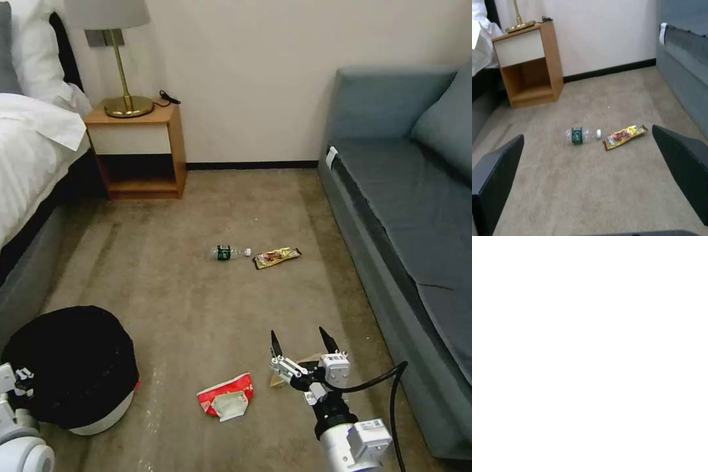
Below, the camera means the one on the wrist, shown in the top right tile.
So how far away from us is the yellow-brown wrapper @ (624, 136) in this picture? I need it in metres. I'd estimate 0.787 metres.
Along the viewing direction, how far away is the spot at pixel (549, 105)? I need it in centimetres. Roughly 123.0 centimetres from the viewpoint.
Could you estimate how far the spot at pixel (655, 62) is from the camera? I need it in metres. It's roughly 1.427 metres from the lens.
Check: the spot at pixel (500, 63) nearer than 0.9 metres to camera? No
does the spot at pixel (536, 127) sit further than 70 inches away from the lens No
